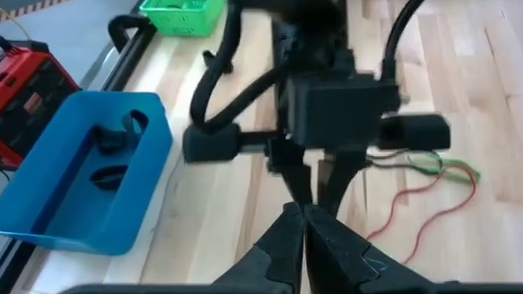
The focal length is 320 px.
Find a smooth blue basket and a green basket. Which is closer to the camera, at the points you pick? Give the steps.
Smooth blue basket: pixel (52, 210), depth ≈ 36.6 cm
Green basket: pixel (191, 19), depth ≈ 50.6 cm
Comparison: 36.6 < 50.6
Closer to the camera: smooth blue basket
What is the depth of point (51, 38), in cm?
219.9
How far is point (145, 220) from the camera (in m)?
0.36
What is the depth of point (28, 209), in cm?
34.0
